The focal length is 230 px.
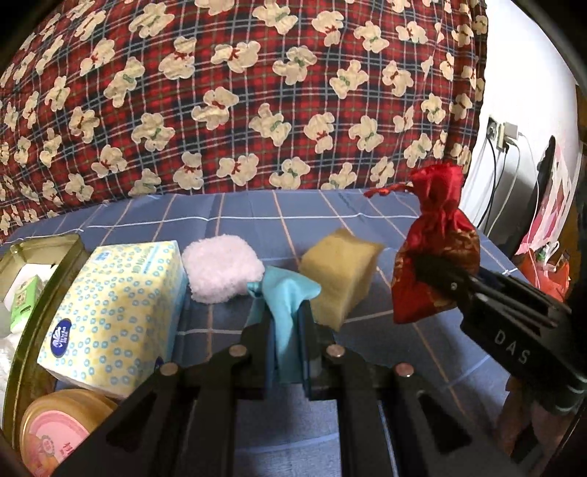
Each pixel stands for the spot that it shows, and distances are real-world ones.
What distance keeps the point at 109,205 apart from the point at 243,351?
424 mm

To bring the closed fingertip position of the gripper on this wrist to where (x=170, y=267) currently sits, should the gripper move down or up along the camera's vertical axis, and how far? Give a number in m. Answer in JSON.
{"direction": "up", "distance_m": 0.022}

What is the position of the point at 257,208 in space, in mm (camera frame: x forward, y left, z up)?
(339, 45, 65)

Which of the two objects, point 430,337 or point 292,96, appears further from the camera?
point 292,96

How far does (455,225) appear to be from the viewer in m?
0.111

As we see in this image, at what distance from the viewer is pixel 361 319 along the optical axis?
0.608 feet

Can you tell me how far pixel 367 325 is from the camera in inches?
7.09

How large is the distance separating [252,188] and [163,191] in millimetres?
169

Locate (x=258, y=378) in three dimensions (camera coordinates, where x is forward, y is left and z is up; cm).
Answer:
(6.6, 1.0, -4.2)

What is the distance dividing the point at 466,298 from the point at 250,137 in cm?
36.8

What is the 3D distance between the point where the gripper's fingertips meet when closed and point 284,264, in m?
0.111

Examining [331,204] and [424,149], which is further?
[424,149]

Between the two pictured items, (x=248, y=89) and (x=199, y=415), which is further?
(x=248, y=89)

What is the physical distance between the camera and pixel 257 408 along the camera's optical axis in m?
0.118

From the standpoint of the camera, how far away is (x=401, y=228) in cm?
32.8

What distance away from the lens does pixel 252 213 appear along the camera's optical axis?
12.74 inches

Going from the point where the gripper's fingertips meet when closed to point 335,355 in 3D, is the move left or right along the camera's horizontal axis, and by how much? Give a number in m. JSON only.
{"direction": "right", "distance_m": 0.018}

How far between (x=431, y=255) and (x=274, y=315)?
10.6cm

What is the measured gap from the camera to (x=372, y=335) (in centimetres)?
17.2

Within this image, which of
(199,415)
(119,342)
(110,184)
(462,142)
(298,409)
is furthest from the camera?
(462,142)

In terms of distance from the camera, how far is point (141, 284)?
124 mm

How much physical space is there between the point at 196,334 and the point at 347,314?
0.129 m

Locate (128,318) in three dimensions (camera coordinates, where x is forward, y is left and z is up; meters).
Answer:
(0.102, 0.093, -0.039)

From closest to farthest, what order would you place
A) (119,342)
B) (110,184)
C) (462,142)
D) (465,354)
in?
(119,342)
(465,354)
(110,184)
(462,142)

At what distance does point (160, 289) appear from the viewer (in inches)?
5.15

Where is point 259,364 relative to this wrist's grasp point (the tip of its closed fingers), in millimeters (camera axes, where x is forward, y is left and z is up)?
(-59, 9, -5)

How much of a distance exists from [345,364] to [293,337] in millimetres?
33
